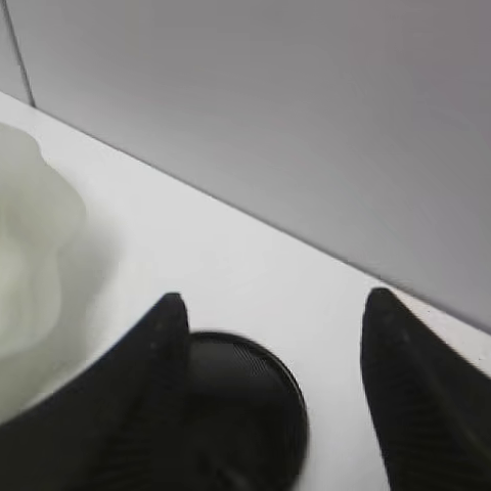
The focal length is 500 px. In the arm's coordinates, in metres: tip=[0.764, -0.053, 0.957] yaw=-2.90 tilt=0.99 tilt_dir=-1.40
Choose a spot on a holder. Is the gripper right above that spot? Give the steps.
Holder: at (253, 410)
Going straight down, the gripper lands at: (238, 445)
Offset right in the image ≈ 0.007 m
Offset up in the image ≈ 0.018 m
Image right, in the arm's axes = (cos(yaw), sin(yaw)) = (cos(-2.90), sin(-2.90)) = (-0.971, -0.239)
Image up, in the arm's axes = (-sin(yaw), cos(yaw)) = (0.239, -0.971)
Move = offset right × image right + offset up × image up = 0.007 × (-0.971, -0.239) + 0.018 × (0.239, -0.971) = (-0.002, -0.019) m
Goal = tip + move = (0.764, -0.053) + (-0.002, -0.019) = (0.762, -0.072) m
Length of the move = √((-0.002)² + (-0.019)²) = 0.019 m
Lined up (within 0.02 m)? 0.019 < 0.02, so yes
